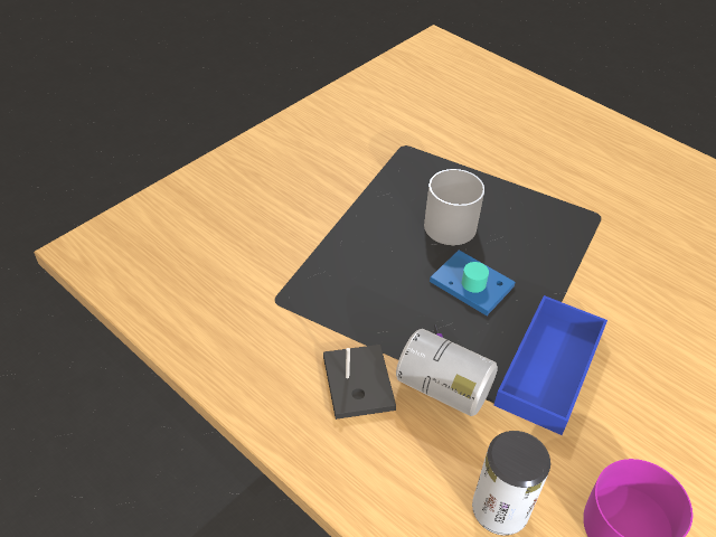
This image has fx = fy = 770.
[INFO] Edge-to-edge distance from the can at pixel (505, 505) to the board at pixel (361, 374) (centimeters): 14.3 centimeters
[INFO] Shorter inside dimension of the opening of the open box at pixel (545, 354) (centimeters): 8.3 centimeters
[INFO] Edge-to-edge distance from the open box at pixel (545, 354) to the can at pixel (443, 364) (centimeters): 1.1 centimeters
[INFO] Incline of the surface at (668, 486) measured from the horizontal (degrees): 89 deg
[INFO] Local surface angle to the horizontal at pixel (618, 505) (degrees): 0 deg
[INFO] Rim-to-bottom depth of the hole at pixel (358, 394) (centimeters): 0.7 centimeters
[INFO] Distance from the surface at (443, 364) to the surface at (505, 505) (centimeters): 19.1 centimeters
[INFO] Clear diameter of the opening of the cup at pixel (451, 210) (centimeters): 7.8 centimeters
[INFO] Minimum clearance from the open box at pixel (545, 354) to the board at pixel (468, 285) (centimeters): 5.1 centimeters
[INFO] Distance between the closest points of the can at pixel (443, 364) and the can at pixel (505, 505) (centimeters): 7.9 centimeters
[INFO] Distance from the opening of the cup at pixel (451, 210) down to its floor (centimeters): 7.9 centimeters
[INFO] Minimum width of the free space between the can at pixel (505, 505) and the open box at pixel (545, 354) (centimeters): 9.6 centimeters
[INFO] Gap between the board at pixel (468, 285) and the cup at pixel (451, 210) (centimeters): 2.0 centimeters
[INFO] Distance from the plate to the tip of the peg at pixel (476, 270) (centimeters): 2.7 centimeters
